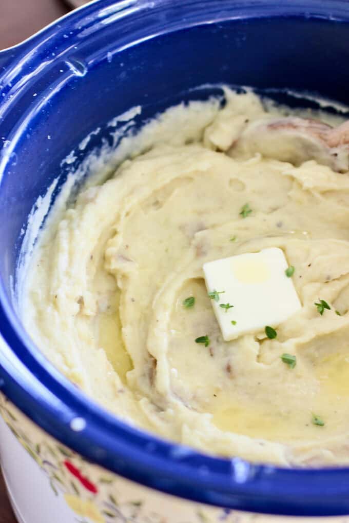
Query: Please work out how wide the pat of butter at (251, 292) is.
Result: 3.2 cm.
